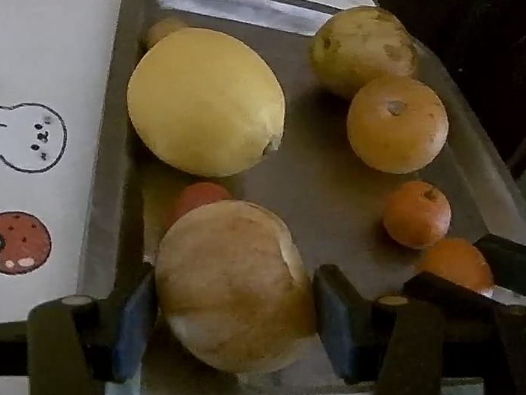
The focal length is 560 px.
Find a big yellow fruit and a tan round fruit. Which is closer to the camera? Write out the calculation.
Big yellow fruit: pixel (202, 100), depth ≈ 19.9 cm
Tan round fruit: pixel (231, 279), depth ≈ 13.3 cm
Depths: 13.3 < 19.9
Answer: tan round fruit
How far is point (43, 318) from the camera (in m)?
0.094
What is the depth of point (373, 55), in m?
0.270
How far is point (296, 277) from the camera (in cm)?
13.8
